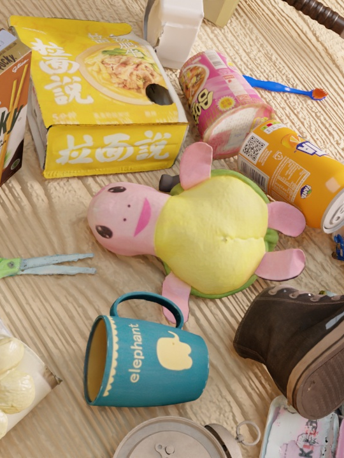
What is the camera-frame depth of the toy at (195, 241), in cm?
62.5
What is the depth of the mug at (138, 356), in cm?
55.8
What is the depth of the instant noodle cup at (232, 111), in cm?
72.6
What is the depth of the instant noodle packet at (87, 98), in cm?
69.1
